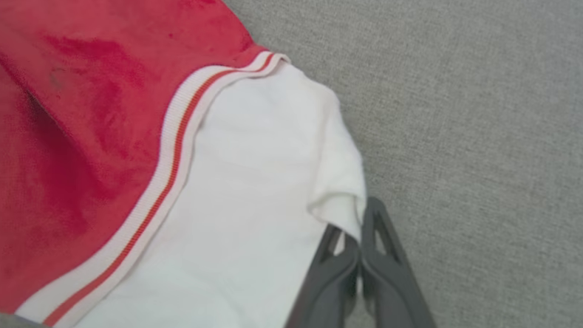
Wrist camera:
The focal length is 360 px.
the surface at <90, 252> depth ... 16.4 cm
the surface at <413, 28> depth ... 20.6 cm
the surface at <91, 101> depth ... 18.7 cm
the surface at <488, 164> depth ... 17.2 cm
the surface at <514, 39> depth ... 20.1 cm
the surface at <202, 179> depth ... 16.4 cm
